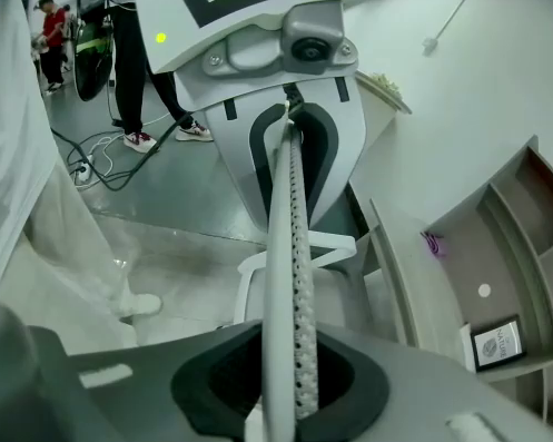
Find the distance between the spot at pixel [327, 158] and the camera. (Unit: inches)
3.9 inches
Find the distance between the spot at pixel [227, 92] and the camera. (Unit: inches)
3.3 inches
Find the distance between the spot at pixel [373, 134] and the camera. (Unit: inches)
30.3 inches
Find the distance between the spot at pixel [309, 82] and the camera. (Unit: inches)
3.3 inches
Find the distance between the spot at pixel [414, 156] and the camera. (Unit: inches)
30.5 inches
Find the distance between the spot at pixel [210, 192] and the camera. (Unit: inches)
33.4 inches
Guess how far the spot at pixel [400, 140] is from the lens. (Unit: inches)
34.7 inches
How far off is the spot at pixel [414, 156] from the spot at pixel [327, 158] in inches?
42.0 inches
